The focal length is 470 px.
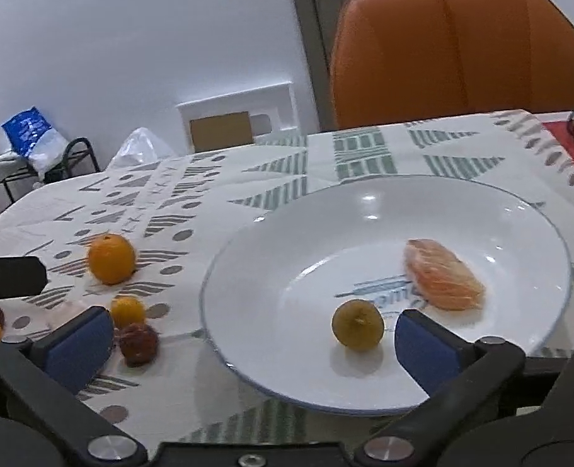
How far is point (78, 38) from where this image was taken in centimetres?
169.8

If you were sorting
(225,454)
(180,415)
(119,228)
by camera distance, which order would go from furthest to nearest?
1. (119,228)
2. (180,415)
3. (225,454)

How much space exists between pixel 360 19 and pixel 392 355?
633 mm

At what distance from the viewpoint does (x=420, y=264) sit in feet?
0.87

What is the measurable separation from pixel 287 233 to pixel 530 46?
2.112 ft

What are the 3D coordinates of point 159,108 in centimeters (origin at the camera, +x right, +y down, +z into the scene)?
(-51.9, -50.9, 182.2)

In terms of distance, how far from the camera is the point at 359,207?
13.19 inches

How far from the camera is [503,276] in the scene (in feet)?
0.84

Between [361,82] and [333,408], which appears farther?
[361,82]

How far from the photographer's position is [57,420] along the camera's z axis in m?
0.06

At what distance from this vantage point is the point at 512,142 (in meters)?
0.42

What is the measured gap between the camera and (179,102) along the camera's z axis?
180.5 cm

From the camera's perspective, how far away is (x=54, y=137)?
185.4cm

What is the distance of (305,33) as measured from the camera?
1611 mm

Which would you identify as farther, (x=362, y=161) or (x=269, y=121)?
(x=269, y=121)

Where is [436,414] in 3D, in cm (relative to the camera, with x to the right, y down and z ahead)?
(2.4, 2.8, 6.7)

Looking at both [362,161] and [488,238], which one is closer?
[488,238]

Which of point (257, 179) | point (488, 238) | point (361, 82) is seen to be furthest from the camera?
point (361, 82)

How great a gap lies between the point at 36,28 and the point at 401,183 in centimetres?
196.5

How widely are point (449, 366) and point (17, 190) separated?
239.3 centimetres

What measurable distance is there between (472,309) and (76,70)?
77.21 inches

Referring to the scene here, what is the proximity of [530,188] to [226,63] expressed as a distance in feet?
5.08

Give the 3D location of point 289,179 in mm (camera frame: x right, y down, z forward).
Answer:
(3, -52, 458)
